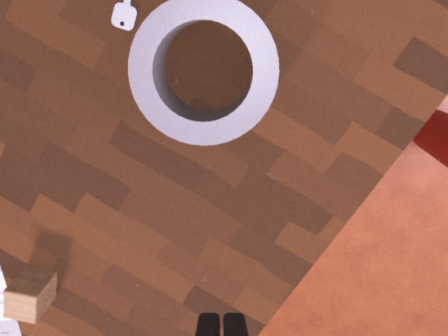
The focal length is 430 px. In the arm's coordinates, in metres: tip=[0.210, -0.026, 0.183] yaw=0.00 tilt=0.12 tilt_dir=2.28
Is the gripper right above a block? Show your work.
Block: pixel (29, 294)
Where the gripper would land: (242, 129)
Error right in the image ≈ -0.197 m
Error up in the image ≈ -0.159 m
Image right, in the arm's axes = (cos(yaw), sin(yaw)) = (cos(0.00), sin(0.00)) = (1.000, 0.000)
Image up, in the arm's axes = (-sin(yaw), cos(yaw)) = (0.000, 1.000)
Move = error right × image right + error up × image up = -0.197 × (1.000, 0.000) + (-0.159) × (0.000, 1.000) = (-0.197, -0.159) m
Goal = tip + move = (0.210, -0.026) + (-0.197, -0.159) = (0.013, -0.185) m
Length of the move = √((-0.197)² + (-0.159)²) = 0.253 m
Lined up (within 0.02 m)? 0.253 ≥ 0.02, so no
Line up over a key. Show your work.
Key: pixel (126, 7)
Where the gripper would land: (242, 129)
Error right in the image ≈ -0.097 m
Error up in the image ≈ 0.094 m
Image right, in the arm's axes = (cos(yaw), sin(yaw)) = (cos(0.00), sin(0.00)) = (1.000, 0.000)
Image up, in the arm's axes = (-sin(yaw), cos(yaw)) = (0.000, 1.000)
Move = error right × image right + error up × image up = -0.097 × (1.000, 0.000) + 0.094 × (0.000, 1.000) = (-0.097, 0.094) m
Goal = tip + move = (0.210, -0.026) + (-0.097, 0.094) = (0.113, 0.068) m
Length of the move = √((-0.097)² + 0.094²) = 0.135 m
Lined up before the move (within 0.02 m)? 0.135 ≥ 0.02, so no
